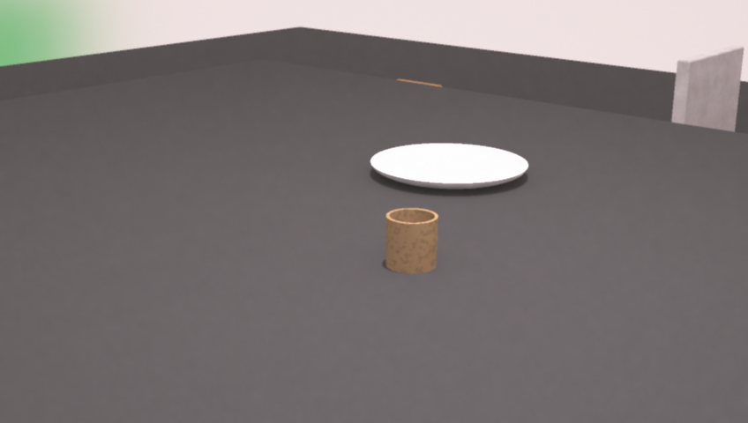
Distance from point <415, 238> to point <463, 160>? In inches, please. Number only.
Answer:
11.4
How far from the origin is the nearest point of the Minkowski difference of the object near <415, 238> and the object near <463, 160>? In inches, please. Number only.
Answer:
5.7
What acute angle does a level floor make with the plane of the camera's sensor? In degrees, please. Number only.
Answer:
73
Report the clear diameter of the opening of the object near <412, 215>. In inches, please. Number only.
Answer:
1.2
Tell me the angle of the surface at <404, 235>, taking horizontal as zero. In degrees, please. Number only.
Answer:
90
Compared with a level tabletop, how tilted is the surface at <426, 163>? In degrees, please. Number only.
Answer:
1
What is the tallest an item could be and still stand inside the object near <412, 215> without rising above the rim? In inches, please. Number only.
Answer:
1.0
